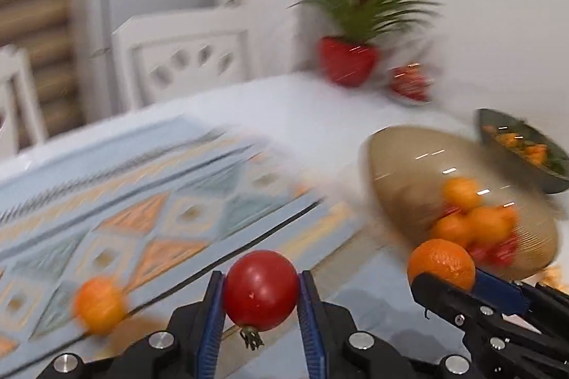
Q1. How far should the jaws open to grab the tomato @ (260, 290)? Roughly is fine. Use a full sentence.
A1. To grasp the tomato @ (260, 290), the gripper must open about 29 mm.

Q2. Which has more distance from the camera: the tangerine @ (442, 258) or the tomato @ (260, 290)? Use a full sentence.
A2. Comparing the tangerine @ (442, 258) and the tomato @ (260, 290), the more distant object is the tangerine.

